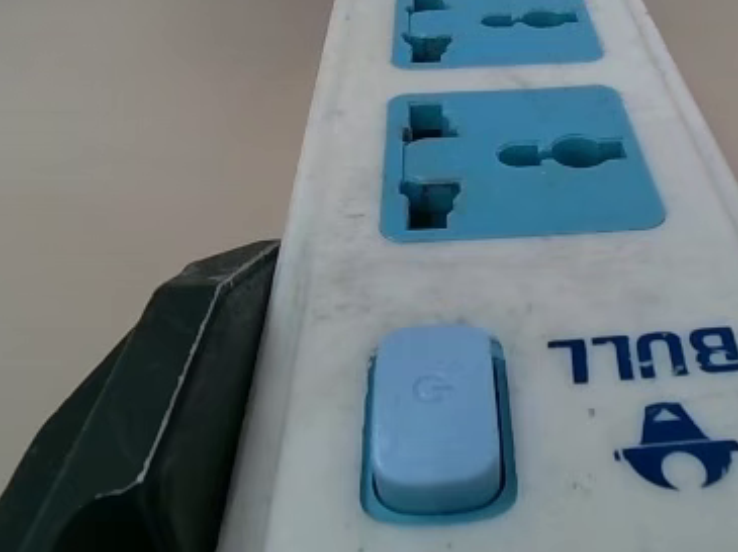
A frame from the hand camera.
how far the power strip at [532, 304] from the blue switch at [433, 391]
0.016m
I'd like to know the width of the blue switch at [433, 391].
0.011m
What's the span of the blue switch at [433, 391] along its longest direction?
0.017m
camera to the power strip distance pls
0.081m
